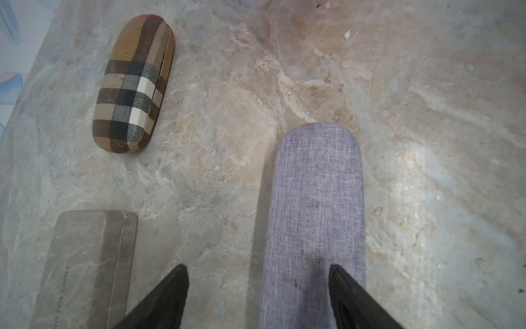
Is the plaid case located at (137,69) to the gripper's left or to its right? left
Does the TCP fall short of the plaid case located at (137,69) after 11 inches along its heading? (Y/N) N
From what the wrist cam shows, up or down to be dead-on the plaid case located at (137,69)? up
